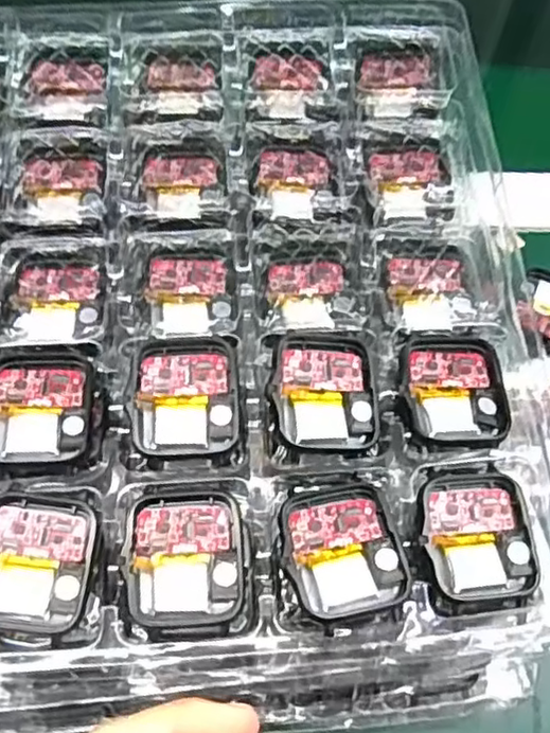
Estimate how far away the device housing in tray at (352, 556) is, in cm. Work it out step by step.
Edges: (344, 489), (344, 620)
True span ≈ 4.3 cm
Apparent span = 620 − 489 = 131 px
Focal length ≈ 680 px
Depth = focal length × true span / apparent span = 680 × 4.3 / 131 = 22.3 cm
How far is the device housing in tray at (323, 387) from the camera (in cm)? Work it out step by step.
Edges: (322, 335), (322, 453)
True span ≈ 4.2 cm
Apparent span = 453 − 335 = 118 px
Depth = focal length × true span / apparent span = 680 × 4.2 / 118 = 24.2 cm
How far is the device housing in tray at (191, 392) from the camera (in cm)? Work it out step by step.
Edges: (185, 341), (184, 457)
True span ≈ 4.1 cm
Apparent span = √((185 − 184)² + (457 − 341)²) = 116 px
Depth = focal length × true span / apparent span = 680 × 4.1 / 116 = 24.0 cm
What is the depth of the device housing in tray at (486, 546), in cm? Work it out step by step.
Edges: (479, 475), (479, 602)
True span ≈ 4.3 cm
Apparent span = 602 − 475 = 127 px
Depth = focal length × true span / apparent span = 680 × 4.3 / 127 = 23.0 cm
